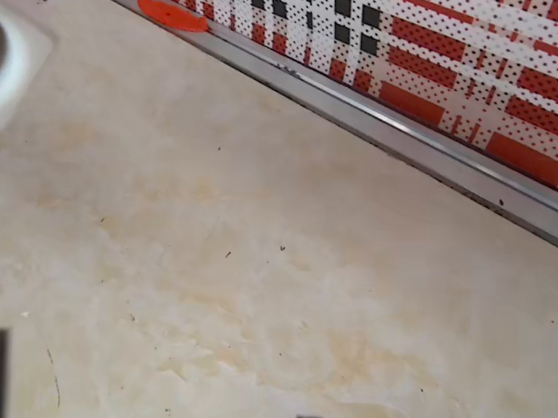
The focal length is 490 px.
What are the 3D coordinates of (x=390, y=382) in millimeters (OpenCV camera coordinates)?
(79, 117, 374)

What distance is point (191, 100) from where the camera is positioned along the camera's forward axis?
20.36 inches

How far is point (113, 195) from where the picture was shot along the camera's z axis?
466 mm

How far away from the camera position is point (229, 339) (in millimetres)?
394

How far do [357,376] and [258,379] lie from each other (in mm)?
73

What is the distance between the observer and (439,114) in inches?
19.68

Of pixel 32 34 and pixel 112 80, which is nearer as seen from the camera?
pixel 32 34

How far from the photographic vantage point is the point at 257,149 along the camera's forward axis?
48.1 centimetres

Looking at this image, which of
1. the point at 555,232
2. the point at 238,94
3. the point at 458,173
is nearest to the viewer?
the point at 555,232

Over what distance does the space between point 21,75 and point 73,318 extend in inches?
14.05

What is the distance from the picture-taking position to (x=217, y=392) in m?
0.38

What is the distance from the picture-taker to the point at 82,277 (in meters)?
0.43

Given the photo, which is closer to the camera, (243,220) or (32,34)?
(32,34)

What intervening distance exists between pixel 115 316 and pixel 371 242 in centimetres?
22.5

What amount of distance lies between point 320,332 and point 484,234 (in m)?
0.16

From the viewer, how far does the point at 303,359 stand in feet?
1.26

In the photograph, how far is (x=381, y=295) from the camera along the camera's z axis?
1.329ft

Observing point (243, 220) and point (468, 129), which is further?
point (468, 129)

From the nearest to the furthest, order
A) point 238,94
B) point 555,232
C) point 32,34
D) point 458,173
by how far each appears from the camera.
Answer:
point 32,34, point 555,232, point 458,173, point 238,94

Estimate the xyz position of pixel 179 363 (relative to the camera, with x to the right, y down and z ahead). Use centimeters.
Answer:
(-8.1, 11.5, 38.6)

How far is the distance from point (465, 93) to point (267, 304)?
10.13 inches

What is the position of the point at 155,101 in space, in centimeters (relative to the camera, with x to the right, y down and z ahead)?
(-13.7, -11.1, 51.9)

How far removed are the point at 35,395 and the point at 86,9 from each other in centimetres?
45.2
